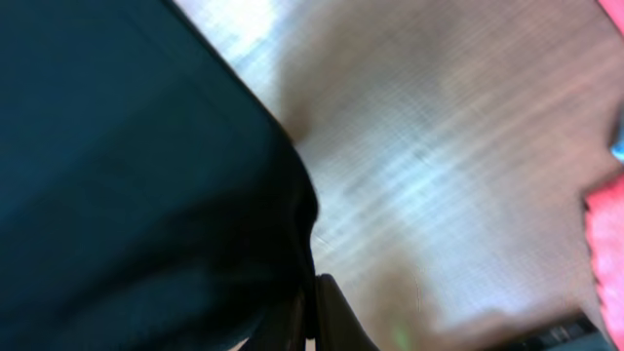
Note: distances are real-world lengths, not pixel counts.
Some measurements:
Measured point to point, the spot at (33, 187) and the spot at (309, 109) are 176 mm apart.
Looking at the spot at (309, 109) and the spot at (190, 322), what sits nearer the lens is the spot at (309, 109).
Measured from the camera, the spot at (33, 187) is 192 mm away.
